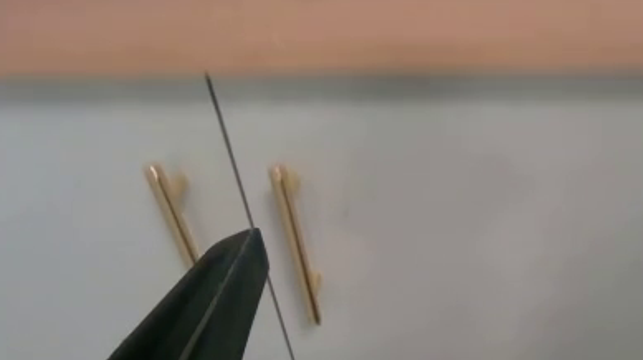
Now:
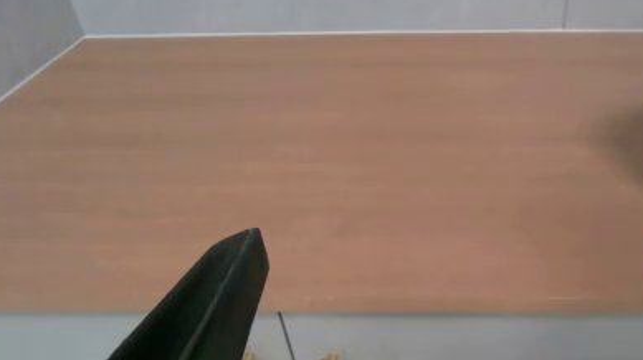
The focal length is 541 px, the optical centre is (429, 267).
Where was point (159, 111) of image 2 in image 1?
out of view
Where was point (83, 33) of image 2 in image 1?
out of view
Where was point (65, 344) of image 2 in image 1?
out of view
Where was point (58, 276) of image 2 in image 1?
out of view
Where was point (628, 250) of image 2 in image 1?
out of view
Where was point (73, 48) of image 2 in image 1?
out of view
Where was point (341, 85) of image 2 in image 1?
out of view
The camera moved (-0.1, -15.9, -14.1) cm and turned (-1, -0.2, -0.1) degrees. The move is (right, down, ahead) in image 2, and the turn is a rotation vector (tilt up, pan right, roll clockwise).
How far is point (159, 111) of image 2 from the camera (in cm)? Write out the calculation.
Same point in image 1: out of view, so can't triangulate
Depth by eye ≈ 68.2 cm
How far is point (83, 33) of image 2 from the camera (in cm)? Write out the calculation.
Same point in image 1: out of view, so can't triangulate
Depth by eye ≈ 88.4 cm
